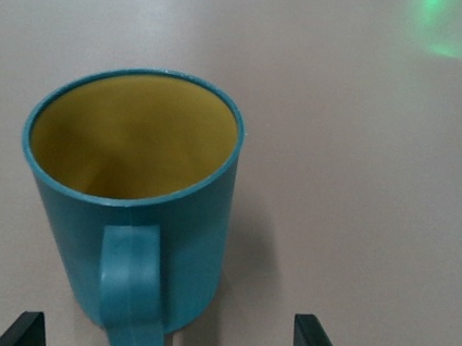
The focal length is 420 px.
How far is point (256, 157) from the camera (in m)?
0.287
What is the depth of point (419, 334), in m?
0.196
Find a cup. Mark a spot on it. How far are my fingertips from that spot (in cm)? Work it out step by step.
Where the fingertips would meet: at (171, 320), depth ≈ 16.4 cm
Cup: at (135, 211), depth ≈ 12.7 cm
Ahead = object depth - fingertip depth = 12.7 - 16.4 = -3.7 cm
Right of the fingertips ≈ -0.8 cm
Down from the fingertips ≈ -4.7 cm
Straight-line distance = sqrt(ahead^2 + right^2 + down^2) = sqrt((-3.7)^2 + (-0.8)^2 + (-4.7)^2) = 6.0 cm
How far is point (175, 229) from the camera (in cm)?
13.8
